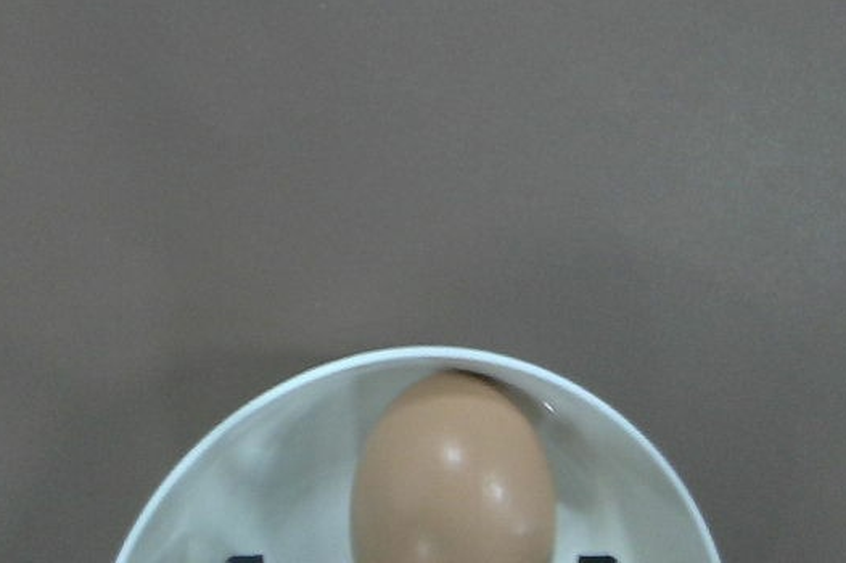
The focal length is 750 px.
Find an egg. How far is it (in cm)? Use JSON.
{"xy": [454, 481], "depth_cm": 13.6}
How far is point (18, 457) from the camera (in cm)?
17.3
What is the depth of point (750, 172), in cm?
19.6
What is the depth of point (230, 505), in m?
0.164
